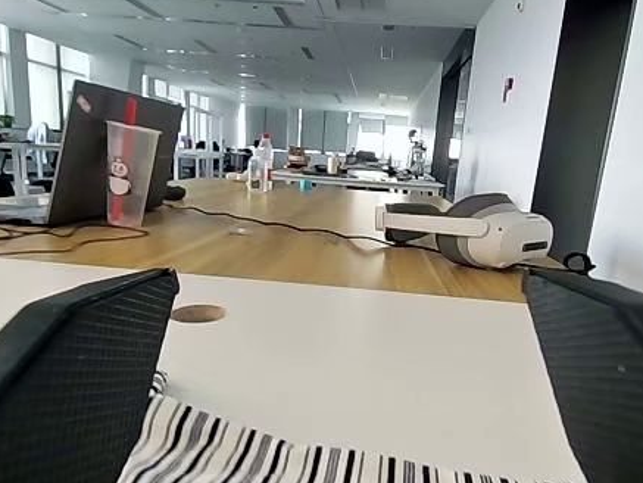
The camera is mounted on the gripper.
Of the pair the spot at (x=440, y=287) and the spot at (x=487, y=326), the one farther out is the spot at (x=440, y=287).
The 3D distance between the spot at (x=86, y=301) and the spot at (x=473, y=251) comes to 59.7 centimeters.
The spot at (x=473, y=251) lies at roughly 61.6 centimeters from the camera.
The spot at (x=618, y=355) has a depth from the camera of 6.5 centimeters.
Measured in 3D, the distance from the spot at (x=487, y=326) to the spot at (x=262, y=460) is 26.4 centimeters.
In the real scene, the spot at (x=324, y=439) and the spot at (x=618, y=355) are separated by 19.9 centimeters, point to point.
